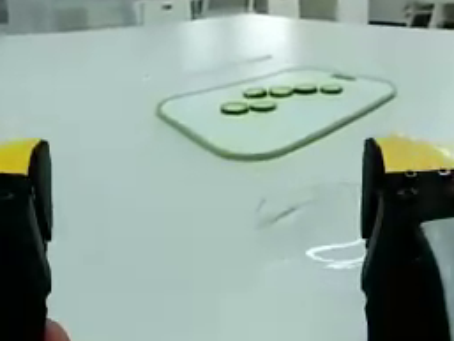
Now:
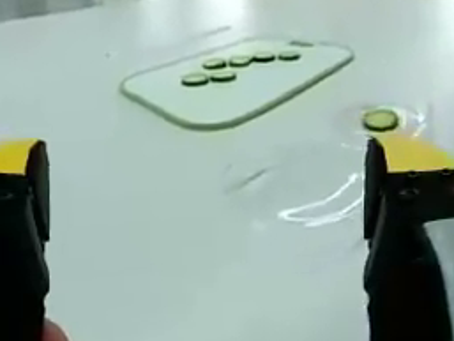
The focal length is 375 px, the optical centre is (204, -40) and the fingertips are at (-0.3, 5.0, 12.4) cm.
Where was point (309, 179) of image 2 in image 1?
[341, 218]
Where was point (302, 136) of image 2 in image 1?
[339, 174]
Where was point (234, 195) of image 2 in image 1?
[264, 230]
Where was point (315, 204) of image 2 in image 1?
[344, 244]
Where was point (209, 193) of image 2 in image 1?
[238, 226]
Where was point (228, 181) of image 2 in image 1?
[260, 215]
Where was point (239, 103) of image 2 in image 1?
[277, 135]
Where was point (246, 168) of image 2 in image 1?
[279, 203]
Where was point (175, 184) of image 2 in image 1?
[205, 214]
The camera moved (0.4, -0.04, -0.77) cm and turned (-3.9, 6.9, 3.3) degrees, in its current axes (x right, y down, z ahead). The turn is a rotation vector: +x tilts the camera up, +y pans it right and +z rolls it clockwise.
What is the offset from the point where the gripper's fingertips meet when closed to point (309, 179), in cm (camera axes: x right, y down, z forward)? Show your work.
In image 1: (341, 218)
Lens distortion: too large to triangulate
Estimated depth ≈ 22.8 cm
Right of the camera ≈ 7.5 cm
Down from the camera ≈ 15.7 cm
From the fingertips = (right, down, depth) - fingertips = (7.5, 15.7, 22.8) - (-0.3, 5.0, 12.4) = (7.8, 10.7, 10.4) cm
Between the fingers? no
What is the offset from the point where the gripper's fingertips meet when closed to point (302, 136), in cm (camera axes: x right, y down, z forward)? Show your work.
In image 1: (339, 174)
Lens distortion: too large to triangulate
Estimated depth ≈ 29.2 cm
Right of the camera ≈ 8.6 cm
Down from the camera ≈ 15.3 cm
From the fingertips = (right, down, depth) - fingertips = (8.6, 15.3, 29.2) - (-0.3, 5.0, 12.4) = (8.9, 10.3, 16.8) cm
Between the fingers? no
